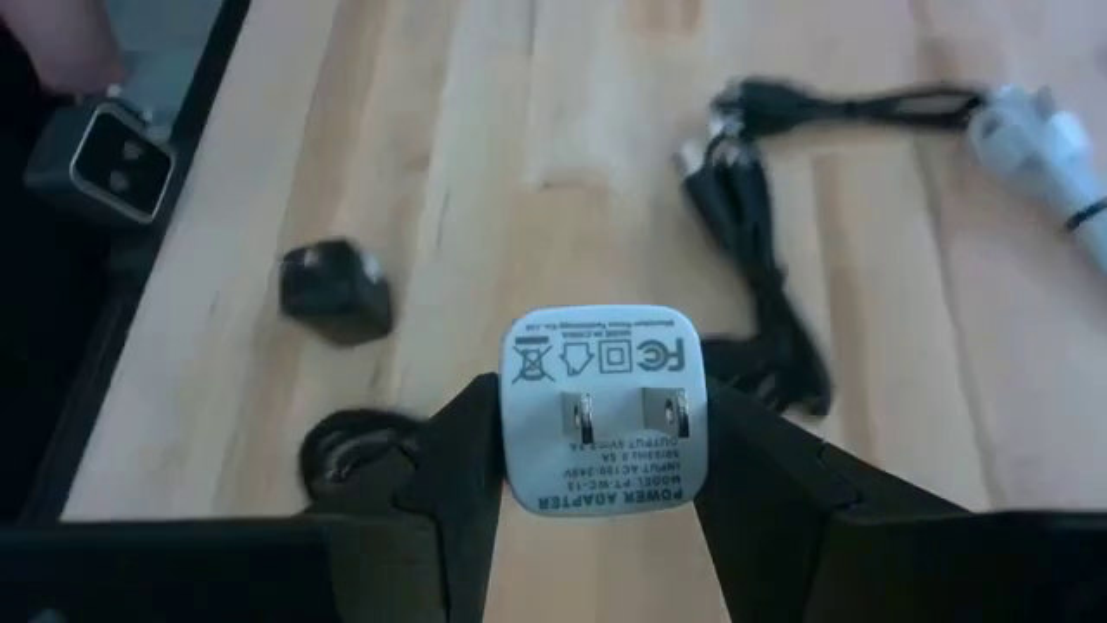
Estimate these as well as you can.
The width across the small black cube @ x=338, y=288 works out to 1.8 inches.
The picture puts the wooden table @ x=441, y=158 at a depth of 11.0 inches.
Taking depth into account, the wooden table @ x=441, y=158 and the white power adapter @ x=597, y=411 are 8.7 inches apart.
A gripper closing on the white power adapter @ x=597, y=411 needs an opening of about 1.3 inches.
